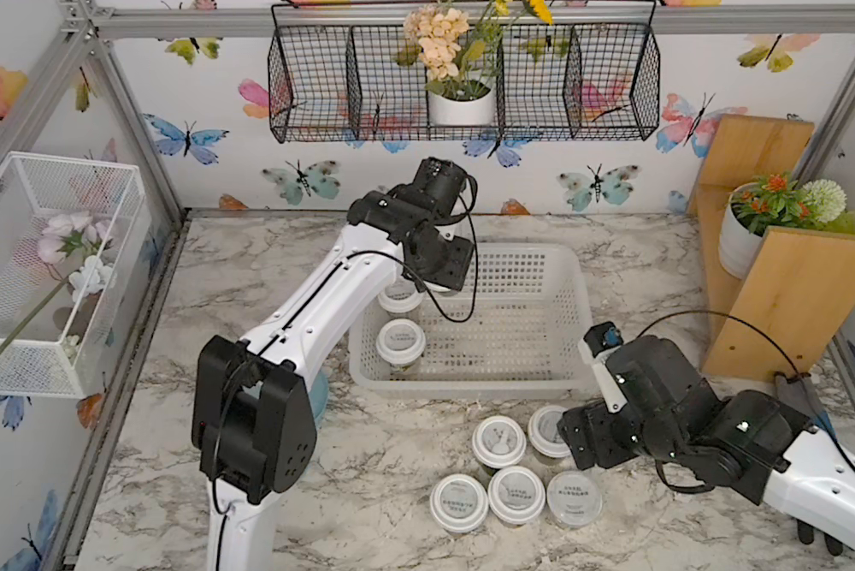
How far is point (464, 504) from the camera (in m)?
0.817
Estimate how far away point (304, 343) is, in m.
0.547
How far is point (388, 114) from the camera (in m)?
1.127
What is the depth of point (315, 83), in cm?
101.9
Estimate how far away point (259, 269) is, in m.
1.154
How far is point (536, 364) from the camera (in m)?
1.025
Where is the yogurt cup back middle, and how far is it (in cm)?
(497, 441), 87.1 cm
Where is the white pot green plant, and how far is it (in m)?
(751, 207), 0.943 m
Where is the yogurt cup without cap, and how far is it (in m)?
(574, 498), 0.838 m
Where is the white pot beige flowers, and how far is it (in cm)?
(456, 50), 83.8 cm
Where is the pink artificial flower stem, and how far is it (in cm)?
(74, 248), 76.6 cm
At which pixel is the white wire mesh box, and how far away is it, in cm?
(44, 275), 75.0 cm
